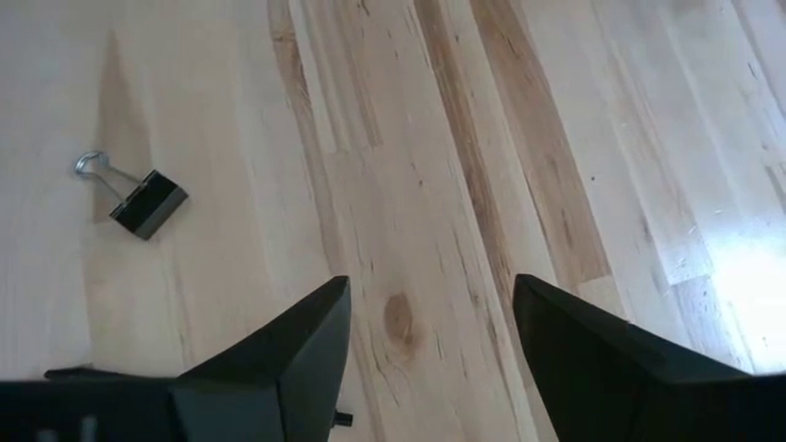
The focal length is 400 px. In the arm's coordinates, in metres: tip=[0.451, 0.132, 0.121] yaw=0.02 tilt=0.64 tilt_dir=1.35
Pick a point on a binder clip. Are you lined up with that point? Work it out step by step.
Binder clip: pixel (143, 210)
Where the gripper would land if lowered straight down: (380, 307)
Offset right in the picture ≈ -0.125 m
Offset up in the picture ≈ 0.047 m
Picture right, in the arm's axes = (cos(yaw), sin(yaw)) = (cos(0.02), sin(0.02)) = (1.000, 0.020)
Picture up, in the arm's axes = (-sin(yaw), cos(yaw)) = (-0.020, 1.000)
Move = offset right × picture right + offset up × picture up = -0.125 × (1.000, 0.020) + 0.047 × (-0.020, 1.000) = (-0.126, 0.044) m
Goal = tip + move = (0.451, 0.132) + (-0.126, 0.044) = (0.325, 0.176) m
Length of the move = √((-0.126)² + 0.044²) = 0.133 m
Lined up (within 0.02 m)? 0.133 ≥ 0.02, so no
